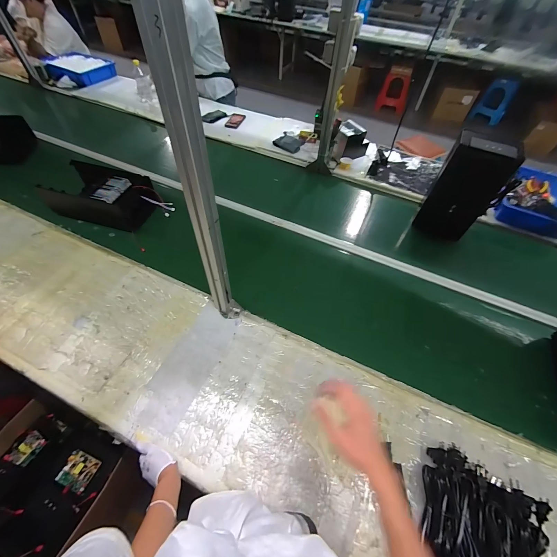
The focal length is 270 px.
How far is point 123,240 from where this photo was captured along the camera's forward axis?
1018mm

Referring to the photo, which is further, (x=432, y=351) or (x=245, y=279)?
(x=245, y=279)

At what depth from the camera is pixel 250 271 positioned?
1.014 metres

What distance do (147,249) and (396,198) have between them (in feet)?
3.606

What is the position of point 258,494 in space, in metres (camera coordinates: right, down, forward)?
(-0.042, 0.469, 0.582)

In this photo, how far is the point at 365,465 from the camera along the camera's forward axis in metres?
0.368

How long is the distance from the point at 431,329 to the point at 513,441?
0.306 metres

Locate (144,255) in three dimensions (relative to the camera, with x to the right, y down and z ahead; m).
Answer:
(-0.492, -0.086, 0.986)

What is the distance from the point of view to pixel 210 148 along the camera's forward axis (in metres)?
1.411

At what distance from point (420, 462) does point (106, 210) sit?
124.5 centimetres

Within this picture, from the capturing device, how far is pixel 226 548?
0.288m

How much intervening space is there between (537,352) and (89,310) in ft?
4.394

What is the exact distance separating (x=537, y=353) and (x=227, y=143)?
1531mm

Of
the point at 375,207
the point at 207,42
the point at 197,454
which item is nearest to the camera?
the point at 197,454

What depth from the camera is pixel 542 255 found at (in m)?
1.009

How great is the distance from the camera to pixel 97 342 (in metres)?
0.765

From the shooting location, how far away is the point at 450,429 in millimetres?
663

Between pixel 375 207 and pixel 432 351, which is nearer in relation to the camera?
pixel 432 351

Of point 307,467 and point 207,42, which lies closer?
point 307,467

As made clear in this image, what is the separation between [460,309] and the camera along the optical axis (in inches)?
35.99

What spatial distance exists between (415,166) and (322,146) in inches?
20.17

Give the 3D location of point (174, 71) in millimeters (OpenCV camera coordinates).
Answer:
(-130, -260, 338)

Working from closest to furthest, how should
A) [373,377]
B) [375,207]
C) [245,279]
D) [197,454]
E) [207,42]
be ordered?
[197,454], [373,377], [245,279], [375,207], [207,42]
